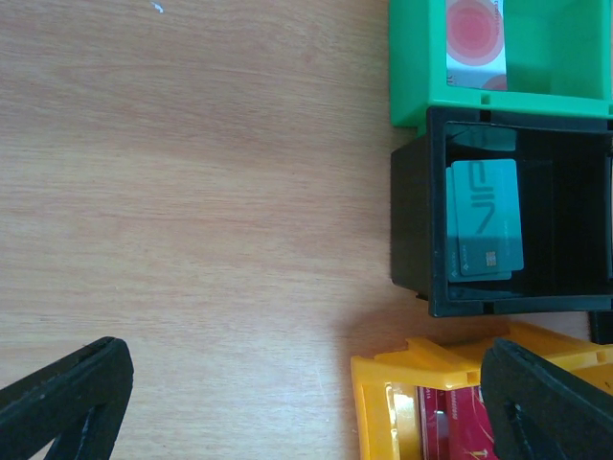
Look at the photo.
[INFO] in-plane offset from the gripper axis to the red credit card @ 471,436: 12 cm to the right / 17 cm down
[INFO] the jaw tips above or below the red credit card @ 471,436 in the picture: Above
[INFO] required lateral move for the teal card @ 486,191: Right
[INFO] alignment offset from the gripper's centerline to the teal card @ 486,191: 13 cm to the right / 3 cm down
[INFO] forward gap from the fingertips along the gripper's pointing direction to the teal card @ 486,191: 20 cm
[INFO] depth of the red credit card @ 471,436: 26 cm
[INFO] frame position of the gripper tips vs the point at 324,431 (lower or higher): Higher
